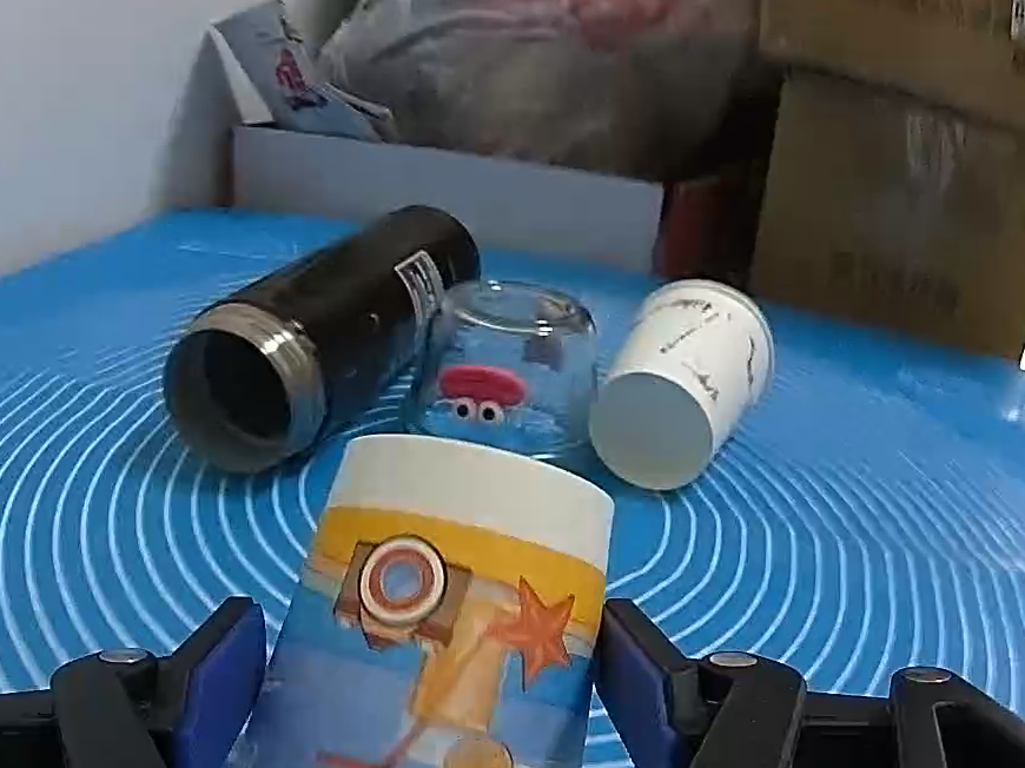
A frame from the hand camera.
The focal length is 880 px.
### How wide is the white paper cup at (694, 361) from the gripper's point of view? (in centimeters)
About 5.4 centimetres across.

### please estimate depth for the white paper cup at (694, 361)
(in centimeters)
I'd estimate 32.4 centimetres.

